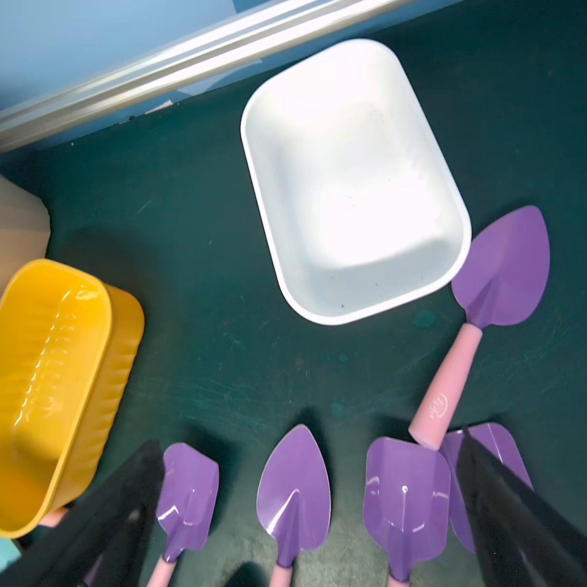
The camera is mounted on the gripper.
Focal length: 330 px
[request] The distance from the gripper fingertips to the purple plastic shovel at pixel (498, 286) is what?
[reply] 269 mm
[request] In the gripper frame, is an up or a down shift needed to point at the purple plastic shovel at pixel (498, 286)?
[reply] down
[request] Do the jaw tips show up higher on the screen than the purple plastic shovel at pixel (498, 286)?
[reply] no
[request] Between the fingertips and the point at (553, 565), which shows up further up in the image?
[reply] the fingertips
